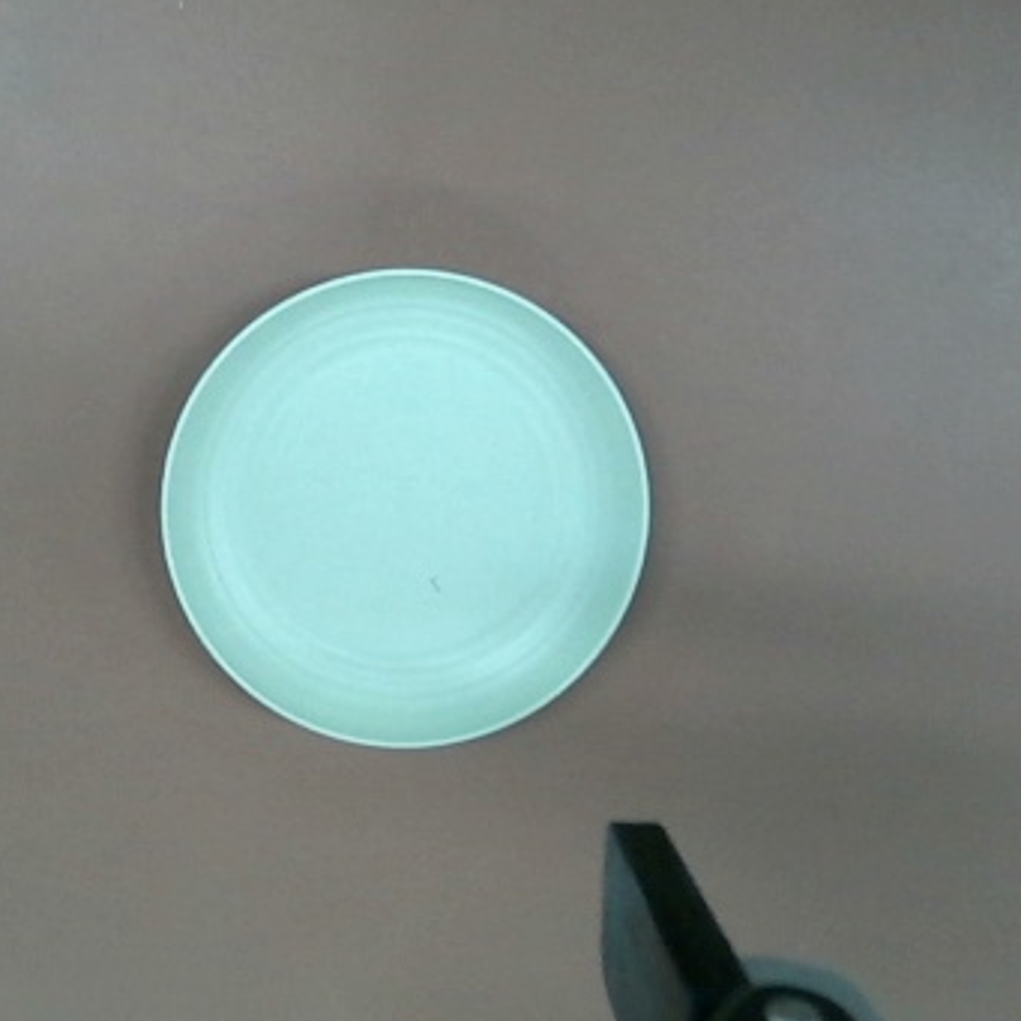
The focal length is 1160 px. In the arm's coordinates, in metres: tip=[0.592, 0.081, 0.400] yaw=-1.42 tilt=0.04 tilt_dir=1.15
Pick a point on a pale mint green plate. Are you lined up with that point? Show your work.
Pale mint green plate: pixel (408, 492)
Going straight down, the gripper lands at: (349, 471)
Error right in the picture: about 0.028 m
Error up in the picture: about -0.009 m
Picture right, in the arm's axes = (cos(yaw), sin(yaw)) = (cos(-1.42), sin(-1.42)) = (0.150, -0.989)
Picture up, in the arm's axes = (-sin(yaw), cos(yaw)) = (0.989, 0.150)
Move = error right * picture right + error up * picture up = 0.028 * (0.150, -0.989) + (-0.009) * (0.989, 0.150) = (-0.005, -0.029) m
Target = tip + move = (0.592, 0.081) + (-0.005, -0.029) = (0.587, 0.052) m
Distance to move = sqrt((-0.005)^2 + (-0.029)^2) = 0.029 m
Lined up (within 0.02 m)? 0.029 >= 0.02, so no
